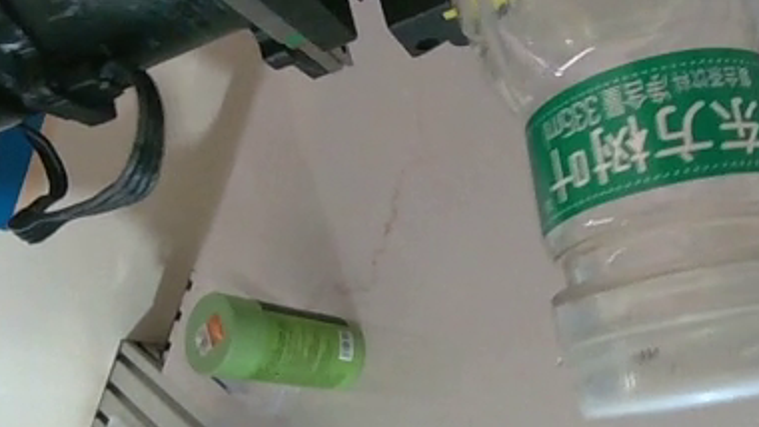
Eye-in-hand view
Would swinging the camera left bring the green bottle near 238,340 closer to the middle of the image?
yes
Would the green bottle near 238,340 have to move leftward in the picture to reach its centre?
no
